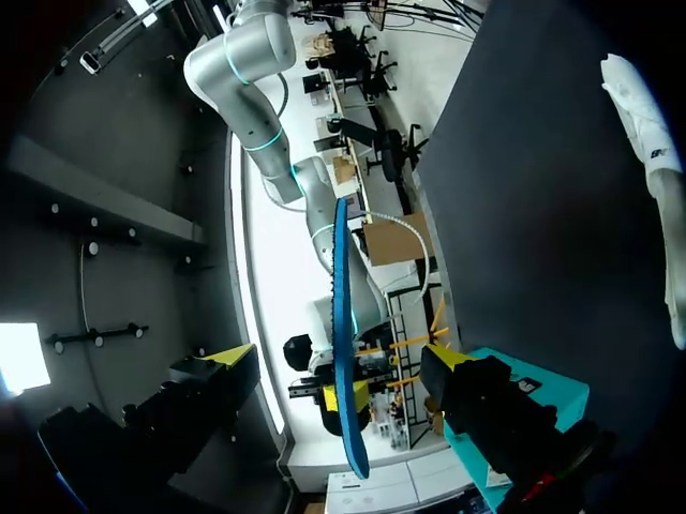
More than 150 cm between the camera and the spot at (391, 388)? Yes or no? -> yes
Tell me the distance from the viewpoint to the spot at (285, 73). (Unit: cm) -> about 365.2 cm
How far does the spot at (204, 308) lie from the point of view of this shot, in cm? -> about 281.3 cm
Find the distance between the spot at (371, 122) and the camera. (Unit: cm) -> about 337.0 cm
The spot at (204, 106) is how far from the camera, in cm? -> about 302.8 cm
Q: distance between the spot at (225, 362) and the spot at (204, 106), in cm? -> about 502.0 cm
